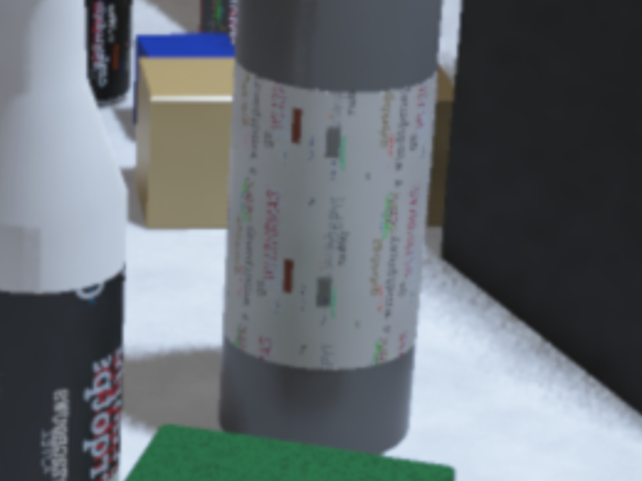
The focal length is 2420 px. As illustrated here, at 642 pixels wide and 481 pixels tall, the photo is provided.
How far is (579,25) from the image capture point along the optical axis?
0.993m

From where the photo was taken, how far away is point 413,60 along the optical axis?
881mm

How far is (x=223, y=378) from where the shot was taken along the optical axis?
0.946 m

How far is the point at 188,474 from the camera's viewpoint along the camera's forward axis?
84.4 cm

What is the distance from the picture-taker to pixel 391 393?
93.2 cm

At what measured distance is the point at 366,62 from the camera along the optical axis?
2.855 feet

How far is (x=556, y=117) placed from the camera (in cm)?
101.8

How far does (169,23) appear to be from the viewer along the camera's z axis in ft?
4.746
